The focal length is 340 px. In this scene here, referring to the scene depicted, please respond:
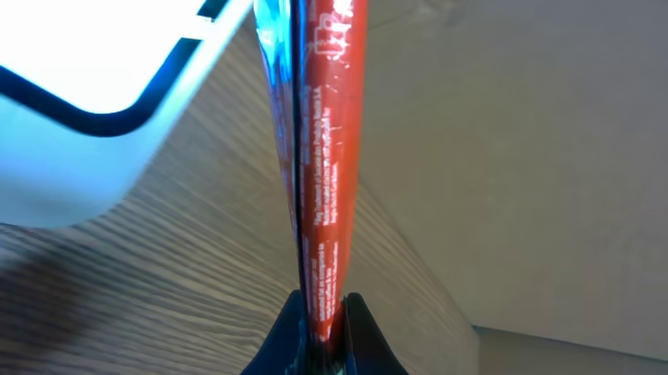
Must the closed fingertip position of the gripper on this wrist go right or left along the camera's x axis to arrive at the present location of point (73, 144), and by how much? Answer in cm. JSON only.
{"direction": "left", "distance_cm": 6.7}

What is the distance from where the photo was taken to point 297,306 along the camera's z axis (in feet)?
0.27

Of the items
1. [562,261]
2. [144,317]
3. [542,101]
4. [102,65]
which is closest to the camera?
[102,65]

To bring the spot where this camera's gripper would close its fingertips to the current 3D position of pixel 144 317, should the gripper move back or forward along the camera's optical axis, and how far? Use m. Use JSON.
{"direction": "forward", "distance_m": 0.063}

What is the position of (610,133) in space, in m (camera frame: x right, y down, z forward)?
(0.183, -0.034, 0.219)

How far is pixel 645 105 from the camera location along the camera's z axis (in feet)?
0.65

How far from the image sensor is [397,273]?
0.38 meters

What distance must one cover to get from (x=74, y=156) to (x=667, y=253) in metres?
0.43

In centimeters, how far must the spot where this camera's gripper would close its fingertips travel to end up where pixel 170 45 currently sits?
9.0

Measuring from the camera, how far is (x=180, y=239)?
0.17 m

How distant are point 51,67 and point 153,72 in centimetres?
2.4

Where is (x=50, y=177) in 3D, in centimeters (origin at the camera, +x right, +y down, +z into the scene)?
(-7.5, -0.2, 9.0)

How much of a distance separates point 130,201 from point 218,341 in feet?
0.30

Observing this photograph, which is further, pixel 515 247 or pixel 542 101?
pixel 515 247

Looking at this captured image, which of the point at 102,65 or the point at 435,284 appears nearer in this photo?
the point at 102,65

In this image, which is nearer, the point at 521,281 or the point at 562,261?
the point at 562,261

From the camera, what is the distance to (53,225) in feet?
0.34

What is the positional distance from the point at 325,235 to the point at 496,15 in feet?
0.58

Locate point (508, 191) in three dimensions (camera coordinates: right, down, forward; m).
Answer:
(0.156, 0.004, 0.295)

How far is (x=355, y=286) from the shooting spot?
307mm

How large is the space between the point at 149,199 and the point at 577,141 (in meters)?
0.27

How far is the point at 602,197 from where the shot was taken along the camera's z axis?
268 mm

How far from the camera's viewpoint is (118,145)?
9.5 centimetres

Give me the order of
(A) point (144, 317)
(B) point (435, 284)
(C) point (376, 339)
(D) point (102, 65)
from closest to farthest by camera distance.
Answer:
(C) point (376, 339) → (D) point (102, 65) → (A) point (144, 317) → (B) point (435, 284)

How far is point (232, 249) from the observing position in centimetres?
20.1

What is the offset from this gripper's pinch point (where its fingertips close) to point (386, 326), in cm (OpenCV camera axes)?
(5.8, 11.2, 25.7)

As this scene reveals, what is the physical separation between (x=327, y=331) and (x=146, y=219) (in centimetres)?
12.5
